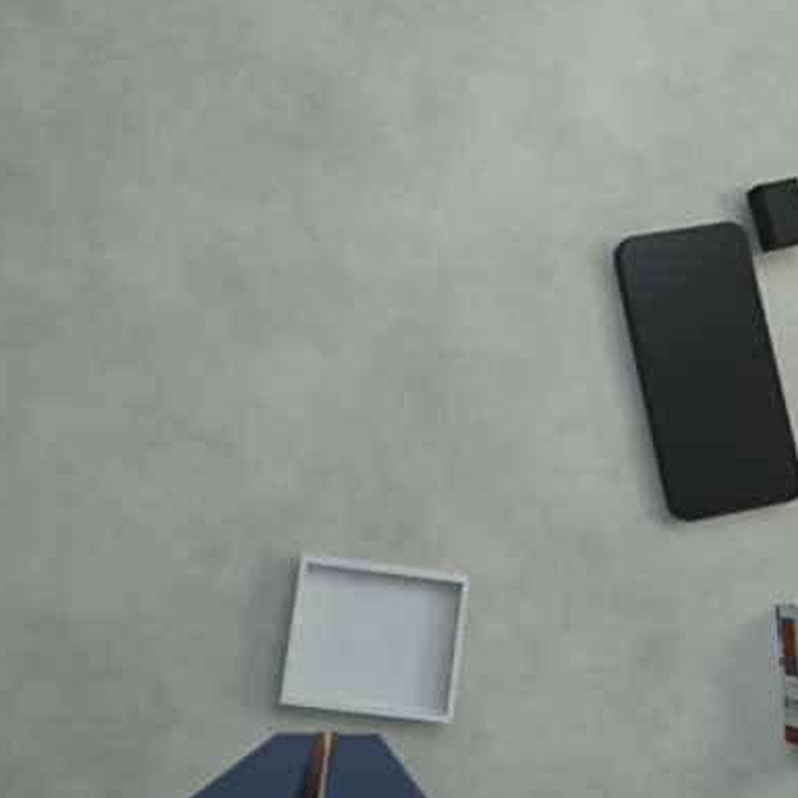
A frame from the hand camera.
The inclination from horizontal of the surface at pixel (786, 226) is 0 deg.
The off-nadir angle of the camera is 8 deg.
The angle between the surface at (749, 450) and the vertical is 90 deg.
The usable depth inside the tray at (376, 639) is 0.008m.
